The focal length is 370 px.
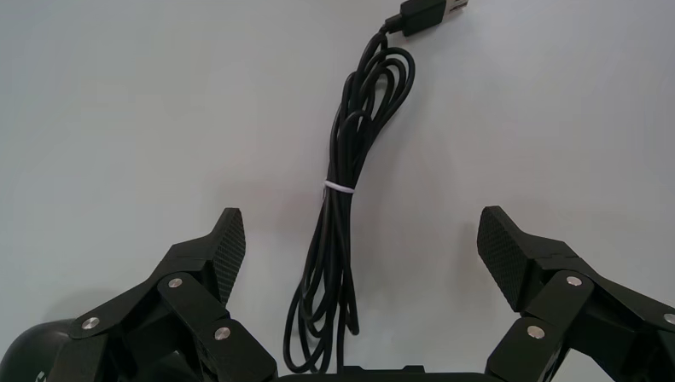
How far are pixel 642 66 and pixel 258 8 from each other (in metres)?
0.170

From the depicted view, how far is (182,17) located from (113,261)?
0.125 metres

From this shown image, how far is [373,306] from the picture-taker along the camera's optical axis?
17.0cm

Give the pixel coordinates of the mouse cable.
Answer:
(334, 240)

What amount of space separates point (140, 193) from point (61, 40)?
3.59 inches

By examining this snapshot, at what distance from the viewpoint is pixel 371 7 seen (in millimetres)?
170

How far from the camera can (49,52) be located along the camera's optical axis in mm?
186

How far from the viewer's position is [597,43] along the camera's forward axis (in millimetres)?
160

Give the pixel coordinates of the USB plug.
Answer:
(438, 7)

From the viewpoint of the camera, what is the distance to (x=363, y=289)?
0.559ft

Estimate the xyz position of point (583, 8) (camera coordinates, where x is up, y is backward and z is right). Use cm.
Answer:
(7.9, -16.1, 10.7)

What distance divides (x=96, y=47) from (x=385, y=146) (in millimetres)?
152

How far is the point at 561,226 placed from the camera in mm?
158

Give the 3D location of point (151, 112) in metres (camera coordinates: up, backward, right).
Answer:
(0.038, -0.178, -0.090)

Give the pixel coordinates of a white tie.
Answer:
(340,187)

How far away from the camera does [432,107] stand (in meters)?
0.167

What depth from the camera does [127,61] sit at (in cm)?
18.1
